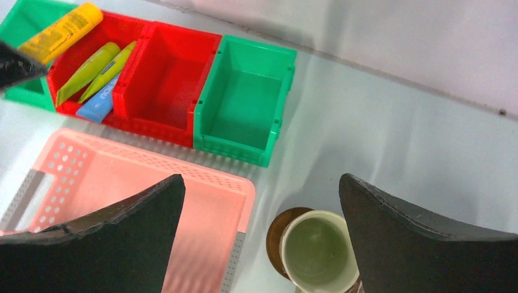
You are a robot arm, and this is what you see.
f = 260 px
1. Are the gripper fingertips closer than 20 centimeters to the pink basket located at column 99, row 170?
No.
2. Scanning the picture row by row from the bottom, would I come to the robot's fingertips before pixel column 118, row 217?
No.
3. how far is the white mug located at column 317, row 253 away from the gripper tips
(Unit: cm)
25.6
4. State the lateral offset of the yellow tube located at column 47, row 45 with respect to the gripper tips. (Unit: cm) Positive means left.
27.1
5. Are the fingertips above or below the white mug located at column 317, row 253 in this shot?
Above.
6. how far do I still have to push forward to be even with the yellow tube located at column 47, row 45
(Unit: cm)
22.8
